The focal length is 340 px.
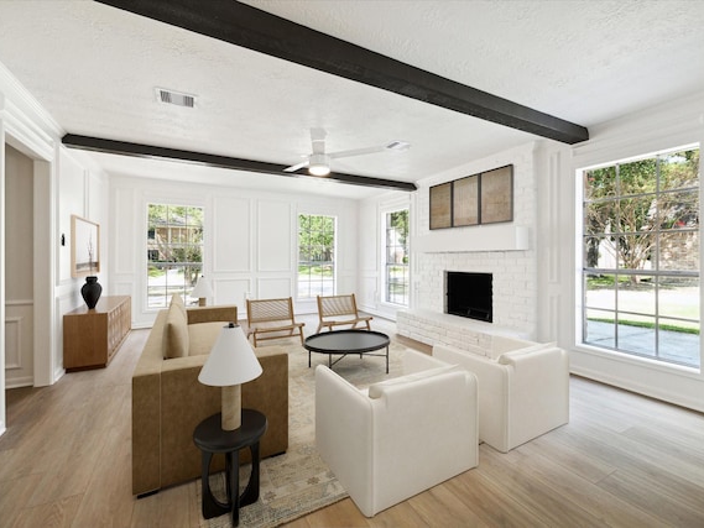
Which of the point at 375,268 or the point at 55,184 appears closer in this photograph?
the point at 55,184

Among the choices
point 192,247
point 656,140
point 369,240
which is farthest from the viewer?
point 369,240

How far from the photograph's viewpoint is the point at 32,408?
2.86 m

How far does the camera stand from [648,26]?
2016 mm

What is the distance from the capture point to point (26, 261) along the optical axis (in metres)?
3.26

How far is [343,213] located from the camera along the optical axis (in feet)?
26.2

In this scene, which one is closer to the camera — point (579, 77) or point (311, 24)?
point (311, 24)

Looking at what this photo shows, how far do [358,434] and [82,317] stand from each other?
3673 millimetres

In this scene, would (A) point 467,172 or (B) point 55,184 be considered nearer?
(B) point 55,184

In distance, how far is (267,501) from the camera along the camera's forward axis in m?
1.79

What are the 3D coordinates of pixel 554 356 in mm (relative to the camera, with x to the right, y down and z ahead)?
(1521, 696, 2534)

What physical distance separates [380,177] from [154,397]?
4.78 m

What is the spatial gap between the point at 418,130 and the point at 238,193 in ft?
14.3

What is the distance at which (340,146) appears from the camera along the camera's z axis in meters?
4.07

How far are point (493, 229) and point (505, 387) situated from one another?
2632 mm

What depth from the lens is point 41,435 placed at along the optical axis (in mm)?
2439

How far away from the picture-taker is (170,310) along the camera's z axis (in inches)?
126

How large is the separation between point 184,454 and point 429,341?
3754 millimetres

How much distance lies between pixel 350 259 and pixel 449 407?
6300mm

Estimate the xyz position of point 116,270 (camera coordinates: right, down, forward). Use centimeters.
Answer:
(-410, 11, 585)

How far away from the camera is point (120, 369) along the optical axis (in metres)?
3.86

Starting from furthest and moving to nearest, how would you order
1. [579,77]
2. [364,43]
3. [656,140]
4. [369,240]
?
1. [369,240]
2. [656,140]
3. [579,77]
4. [364,43]

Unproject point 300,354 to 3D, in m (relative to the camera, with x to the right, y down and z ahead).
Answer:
(-0.69, 1.20, 4.46)
